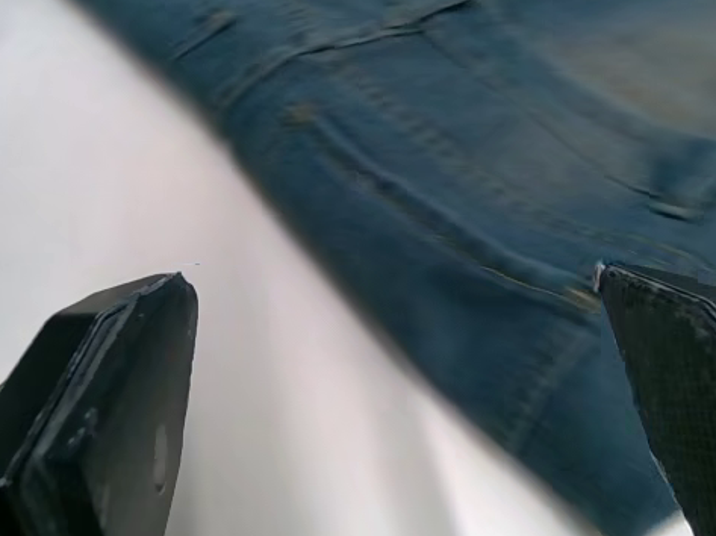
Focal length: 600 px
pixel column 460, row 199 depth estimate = 231 mm
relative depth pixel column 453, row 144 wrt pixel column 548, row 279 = 43 mm
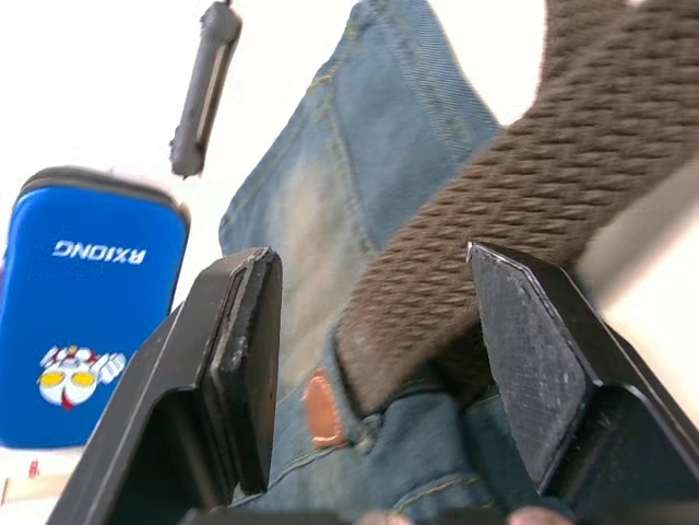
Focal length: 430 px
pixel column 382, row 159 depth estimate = 227 mm
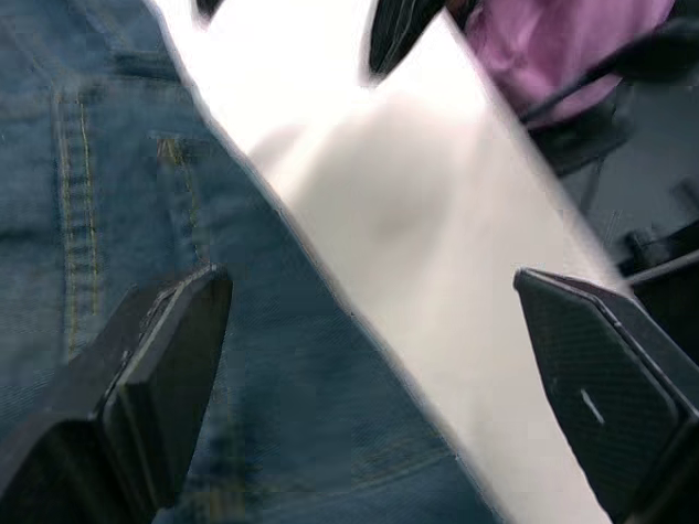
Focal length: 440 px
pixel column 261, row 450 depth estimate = 163 mm
